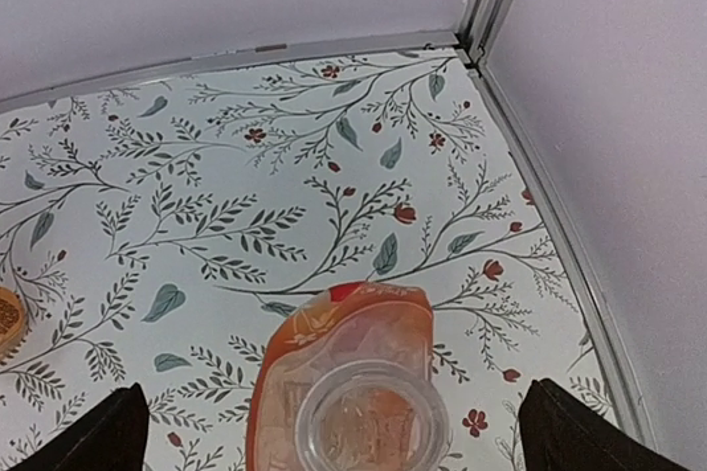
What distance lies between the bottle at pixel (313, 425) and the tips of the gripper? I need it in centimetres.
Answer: Approximately 2.3cm.
